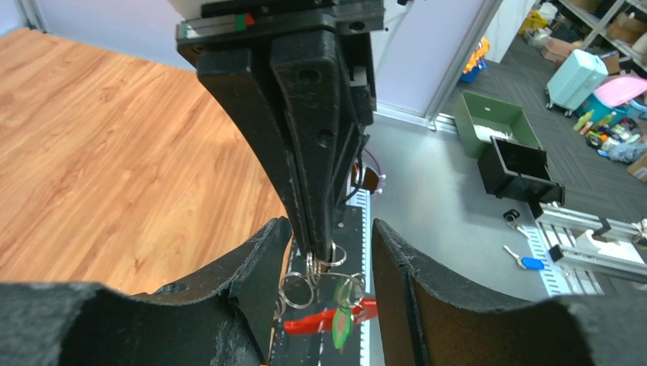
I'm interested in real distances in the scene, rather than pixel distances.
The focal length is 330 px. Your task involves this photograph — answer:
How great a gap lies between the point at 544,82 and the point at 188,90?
4.033 meters

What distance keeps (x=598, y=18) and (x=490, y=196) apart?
4826 mm

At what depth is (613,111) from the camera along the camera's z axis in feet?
9.688

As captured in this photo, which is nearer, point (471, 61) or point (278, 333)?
point (278, 333)

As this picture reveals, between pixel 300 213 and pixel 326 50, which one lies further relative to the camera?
pixel 300 213

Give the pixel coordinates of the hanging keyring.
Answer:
(317,278)

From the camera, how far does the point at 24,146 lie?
0.538 m

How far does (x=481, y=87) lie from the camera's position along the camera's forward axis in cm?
313.1

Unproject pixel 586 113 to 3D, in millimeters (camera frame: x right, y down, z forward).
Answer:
(2442, -694, 3100)

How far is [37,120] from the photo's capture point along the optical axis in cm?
58.2

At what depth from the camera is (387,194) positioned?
66.5 cm

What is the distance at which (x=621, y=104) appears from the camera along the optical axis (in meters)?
3.009

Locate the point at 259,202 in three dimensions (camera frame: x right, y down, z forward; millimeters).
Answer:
(-123, 28, 576)

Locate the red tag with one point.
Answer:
(317, 322)

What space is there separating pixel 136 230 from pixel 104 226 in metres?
0.044

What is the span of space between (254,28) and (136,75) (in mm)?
767

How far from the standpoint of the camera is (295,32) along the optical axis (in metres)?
0.112

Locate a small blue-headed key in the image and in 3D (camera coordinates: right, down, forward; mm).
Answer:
(526, 261), at (371, 143, 617)

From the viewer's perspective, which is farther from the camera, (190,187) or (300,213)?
(190,187)

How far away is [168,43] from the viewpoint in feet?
2.686
